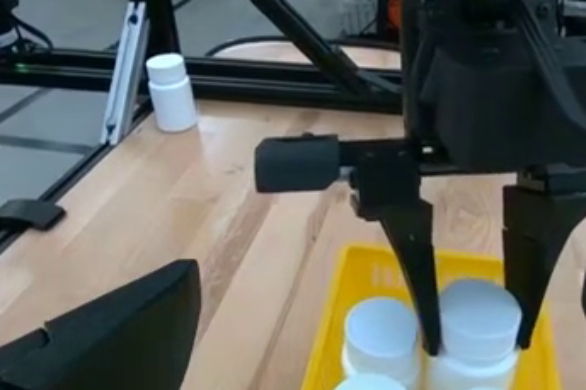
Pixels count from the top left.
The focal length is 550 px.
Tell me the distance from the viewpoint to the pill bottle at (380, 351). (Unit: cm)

That's 24.3 cm.

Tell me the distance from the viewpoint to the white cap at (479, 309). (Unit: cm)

That's 23.6 cm.

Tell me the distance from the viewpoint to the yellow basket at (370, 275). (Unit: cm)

That's 32.3 cm.

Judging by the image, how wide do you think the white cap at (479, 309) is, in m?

Best guess: 0.032 m.

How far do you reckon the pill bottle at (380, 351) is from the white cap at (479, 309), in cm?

The distance is about 4.7 cm.

